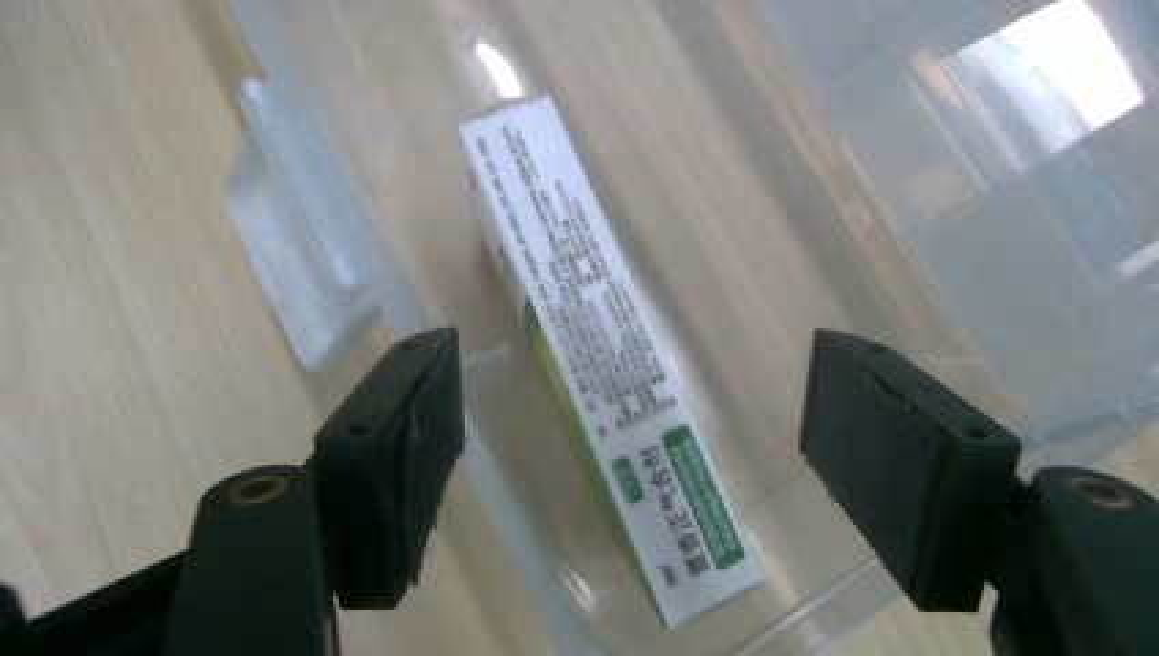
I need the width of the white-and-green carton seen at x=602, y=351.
2.9 centimeters

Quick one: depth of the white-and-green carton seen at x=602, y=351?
15.1 centimeters

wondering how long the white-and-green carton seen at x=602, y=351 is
13.8 centimeters

